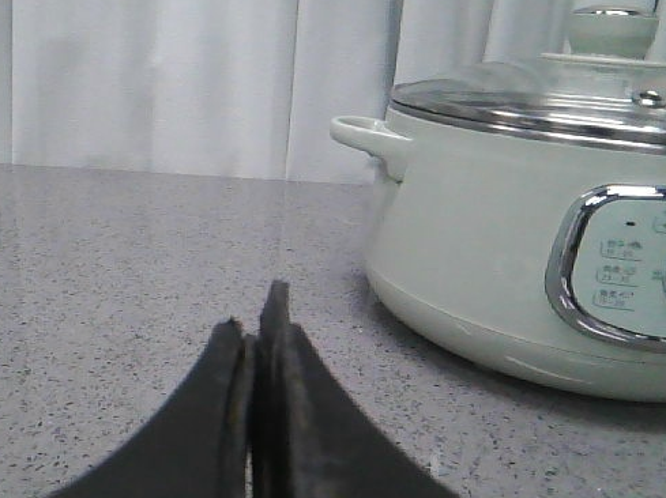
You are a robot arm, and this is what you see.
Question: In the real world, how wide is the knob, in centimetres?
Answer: 2.5 centimeters

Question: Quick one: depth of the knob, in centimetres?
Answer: 36.8 centimeters

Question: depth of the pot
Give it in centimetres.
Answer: 31.4 centimeters

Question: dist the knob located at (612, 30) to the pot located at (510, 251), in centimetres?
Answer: 15.0 centimeters

